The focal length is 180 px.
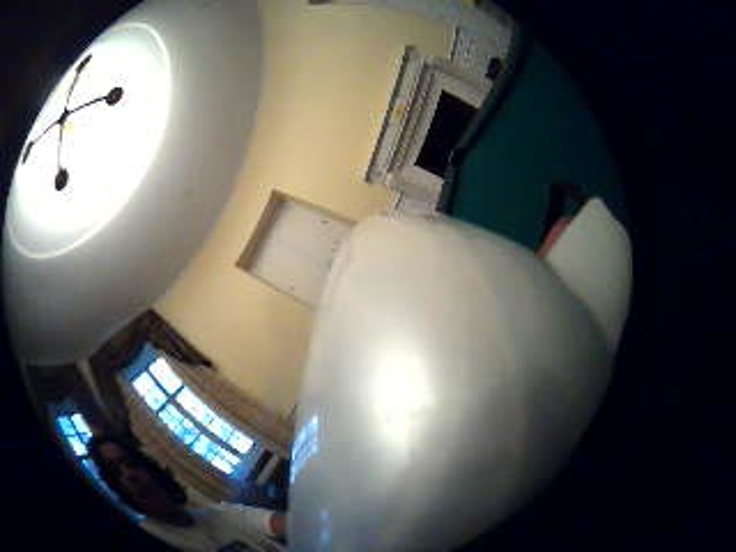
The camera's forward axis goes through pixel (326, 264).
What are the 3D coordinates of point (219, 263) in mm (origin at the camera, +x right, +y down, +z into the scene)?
(-1912, -13, 2901)

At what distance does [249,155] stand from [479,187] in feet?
11.687

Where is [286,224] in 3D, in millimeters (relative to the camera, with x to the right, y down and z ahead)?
(-747, -747, 3246)

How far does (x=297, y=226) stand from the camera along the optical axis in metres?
3.215

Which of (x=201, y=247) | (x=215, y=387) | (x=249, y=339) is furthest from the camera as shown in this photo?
(x=201, y=247)

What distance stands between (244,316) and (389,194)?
9.667 feet

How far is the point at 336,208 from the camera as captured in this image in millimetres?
2770

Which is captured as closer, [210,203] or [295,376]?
[295,376]

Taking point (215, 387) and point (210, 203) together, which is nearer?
point (215, 387)

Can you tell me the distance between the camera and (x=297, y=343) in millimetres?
2454

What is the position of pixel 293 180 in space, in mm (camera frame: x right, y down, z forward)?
(-559, -1414, 2815)

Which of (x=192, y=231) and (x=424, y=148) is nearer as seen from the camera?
(x=424, y=148)

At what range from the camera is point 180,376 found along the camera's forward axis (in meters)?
1.685

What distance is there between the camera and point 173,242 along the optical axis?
2535 millimetres

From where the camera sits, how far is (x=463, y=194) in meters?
0.573

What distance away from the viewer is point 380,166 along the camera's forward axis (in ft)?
7.893

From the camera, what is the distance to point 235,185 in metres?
3.065

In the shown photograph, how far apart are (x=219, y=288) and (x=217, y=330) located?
2.278 feet

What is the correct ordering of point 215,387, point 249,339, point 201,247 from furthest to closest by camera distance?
1. point 201,247
2. point 249,339
3. point 215,387

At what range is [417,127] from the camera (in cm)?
190.5

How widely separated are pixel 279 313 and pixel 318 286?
0.773m

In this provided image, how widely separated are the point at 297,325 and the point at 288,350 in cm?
40.0

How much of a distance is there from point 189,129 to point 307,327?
361.8cm
